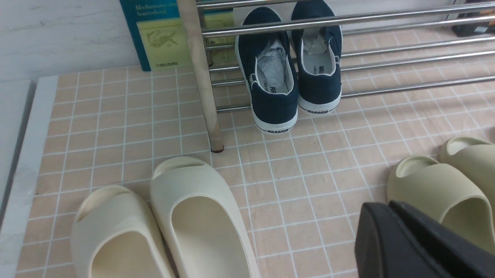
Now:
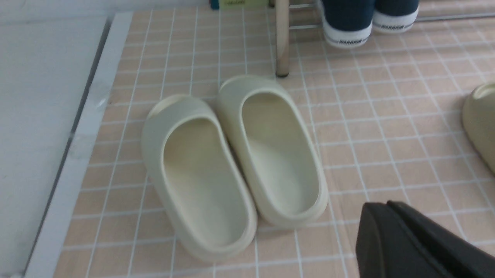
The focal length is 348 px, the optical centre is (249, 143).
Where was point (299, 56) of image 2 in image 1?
[234, 125]
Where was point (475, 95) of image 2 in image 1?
[397, 173]
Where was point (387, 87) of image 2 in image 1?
[318, 160]
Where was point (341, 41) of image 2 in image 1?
[269, 130]
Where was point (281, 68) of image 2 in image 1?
[215, 145]
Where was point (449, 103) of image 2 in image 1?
[375, 176]
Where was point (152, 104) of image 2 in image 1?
[82, 194]
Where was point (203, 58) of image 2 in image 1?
[136, 132]
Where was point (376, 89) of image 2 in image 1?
[308, 162]
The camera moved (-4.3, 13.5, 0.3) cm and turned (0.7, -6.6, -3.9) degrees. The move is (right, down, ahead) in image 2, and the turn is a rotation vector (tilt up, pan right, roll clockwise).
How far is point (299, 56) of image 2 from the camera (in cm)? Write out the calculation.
In image 1: (234, 125)
Lens distortion: small
Corrected for the turn = (234, 125) rotated by (-0.7, 6.6, 3.9) degrees = (275, 130)
Parallax in y = 130 - 56 = 74 px
Pixels from centre = 130 - 143 = -13 px
Depth = (focal length * move down - pixels from centre * move ahead) / parallax = (348 * 13.5 - (-13) * 0.3) / 74 = (4698 - (-3.9)) / 74 = 4701.9 / 74 = 63.5 cm
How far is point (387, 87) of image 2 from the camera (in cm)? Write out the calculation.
In image 1: (318, 160)
Lens distortion: small
Corrected for the turn = (318, 160) rotated by (-0.7, 6.6, 3.9) degrees = (359, 171)
Parallax in y = 171 - 87 = 84 px
Pixels from centre = 171 - 143 = 28 px
Depth = (focal length * move down - pixels from centre * move ahead) / parallax = (348 * 13.5 - 28 * 0.3) / 84 = (4698 - 8.4) / 84 = 4689.6 / 84 = 55.8 cm
